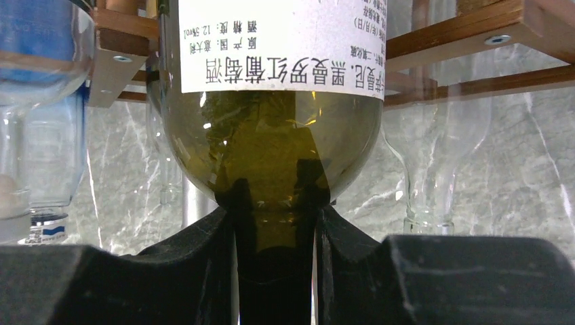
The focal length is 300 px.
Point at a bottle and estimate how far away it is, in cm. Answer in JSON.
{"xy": [272, 70], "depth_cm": 7.1}
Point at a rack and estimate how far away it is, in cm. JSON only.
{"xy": [533, 20], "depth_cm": 9.2}
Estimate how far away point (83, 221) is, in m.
0.414
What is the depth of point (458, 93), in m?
0.191
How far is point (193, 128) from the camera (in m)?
0.083
